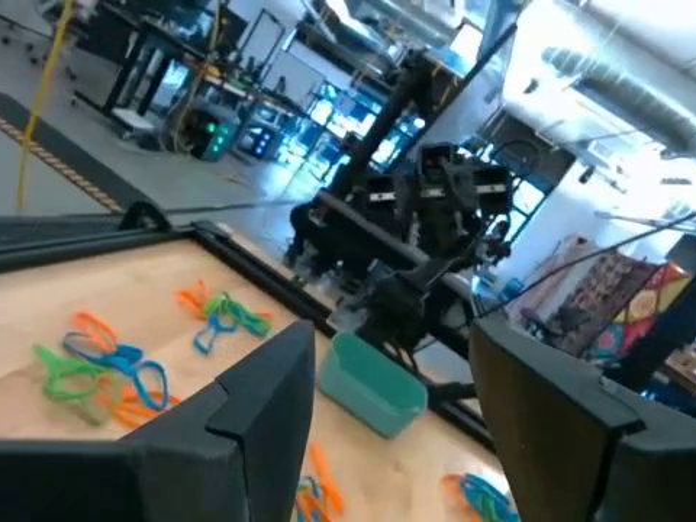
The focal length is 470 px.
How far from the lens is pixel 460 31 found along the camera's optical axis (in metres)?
4.655

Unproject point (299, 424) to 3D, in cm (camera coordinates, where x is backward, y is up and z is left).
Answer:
(-8.8, -3.1, 0.9)

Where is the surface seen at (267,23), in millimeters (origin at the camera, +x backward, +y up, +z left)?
(-4690, 2366, 803)

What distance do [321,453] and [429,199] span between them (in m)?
0.333

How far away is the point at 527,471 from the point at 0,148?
11.236 ft

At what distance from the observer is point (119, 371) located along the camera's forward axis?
44.0 centimetres

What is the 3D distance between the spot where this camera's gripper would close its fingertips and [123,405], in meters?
0.379

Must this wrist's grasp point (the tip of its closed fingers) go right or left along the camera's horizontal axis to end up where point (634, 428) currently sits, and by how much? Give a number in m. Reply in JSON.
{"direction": "right", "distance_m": 0.027}

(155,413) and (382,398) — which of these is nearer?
(155,413)

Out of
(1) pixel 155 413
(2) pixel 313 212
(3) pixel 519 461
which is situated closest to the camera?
(3) pixel 519 461

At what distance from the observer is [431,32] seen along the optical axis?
470.7 cm

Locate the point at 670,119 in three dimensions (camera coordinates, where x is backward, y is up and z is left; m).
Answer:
(-4.072, 1.233, -2.813)

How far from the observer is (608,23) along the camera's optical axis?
3963 mm

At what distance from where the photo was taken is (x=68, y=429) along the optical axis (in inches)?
14.06

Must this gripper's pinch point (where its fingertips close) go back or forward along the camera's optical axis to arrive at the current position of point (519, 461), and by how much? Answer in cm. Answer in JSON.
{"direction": "back", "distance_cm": 2.7}

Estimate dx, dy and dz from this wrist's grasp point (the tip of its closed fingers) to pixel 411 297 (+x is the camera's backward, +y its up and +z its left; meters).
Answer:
(-0.668, -0.041, -0.094)

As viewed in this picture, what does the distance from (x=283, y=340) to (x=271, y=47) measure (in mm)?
5246

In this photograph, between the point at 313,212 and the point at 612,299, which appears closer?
the point at 313,212

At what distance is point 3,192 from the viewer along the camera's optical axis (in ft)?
7.754

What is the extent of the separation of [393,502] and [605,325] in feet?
13.619

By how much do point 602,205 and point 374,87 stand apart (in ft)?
8.833

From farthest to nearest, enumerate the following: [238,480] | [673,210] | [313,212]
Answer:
[673,210], [313,212], [238,480]

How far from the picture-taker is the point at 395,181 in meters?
0.619

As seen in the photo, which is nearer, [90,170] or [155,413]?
[155,413]

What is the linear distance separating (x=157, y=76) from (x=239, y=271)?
14.017 feet

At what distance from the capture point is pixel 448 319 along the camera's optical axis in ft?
3.765

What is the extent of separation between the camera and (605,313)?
4146 mm
